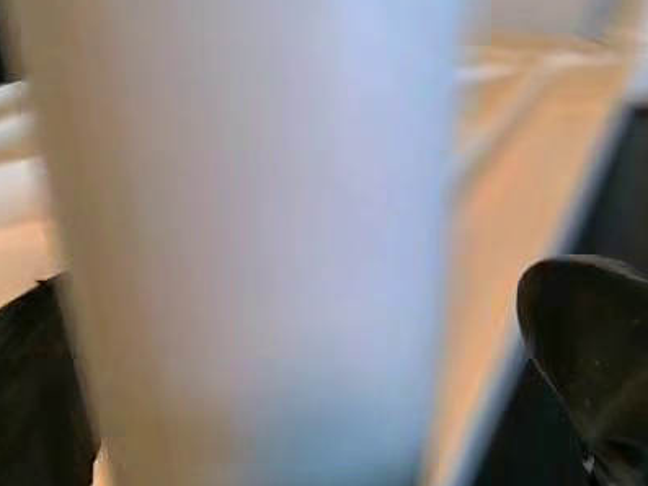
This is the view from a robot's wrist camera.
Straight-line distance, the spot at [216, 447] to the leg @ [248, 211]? That's roughly 25mm.
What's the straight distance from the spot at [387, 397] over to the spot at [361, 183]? Roughly 24mm in a straight line.
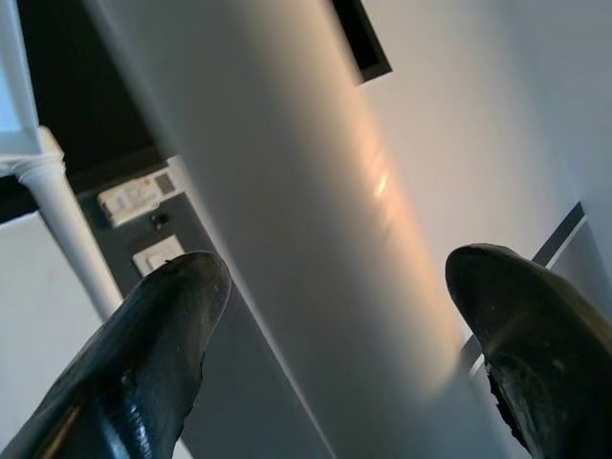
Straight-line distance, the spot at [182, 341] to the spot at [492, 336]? That's roughly 64mm.
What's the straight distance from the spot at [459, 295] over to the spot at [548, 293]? Roughly 20mm in a straight line.
